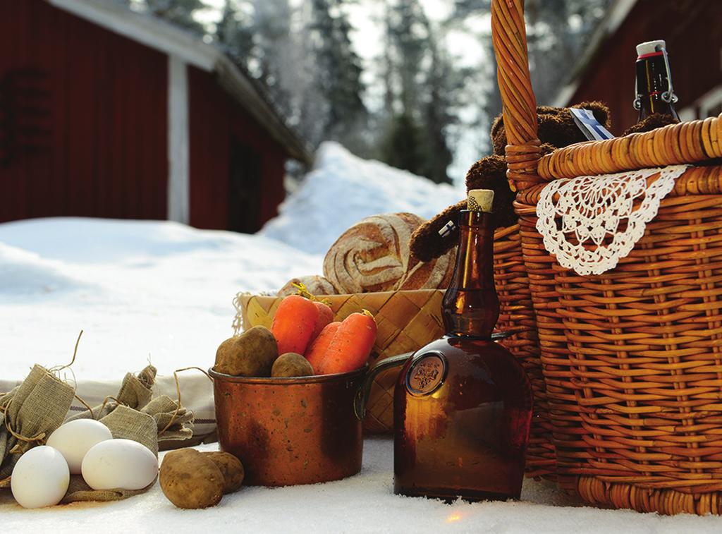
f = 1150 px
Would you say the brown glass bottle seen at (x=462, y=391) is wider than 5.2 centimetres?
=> Yes.
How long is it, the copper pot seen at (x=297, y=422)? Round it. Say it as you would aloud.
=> Twenty-four centimetres.
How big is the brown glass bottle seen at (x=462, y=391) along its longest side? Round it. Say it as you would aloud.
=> Twenty-three centimetres.
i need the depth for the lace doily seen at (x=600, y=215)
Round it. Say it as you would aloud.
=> Eighty-one centimetres.
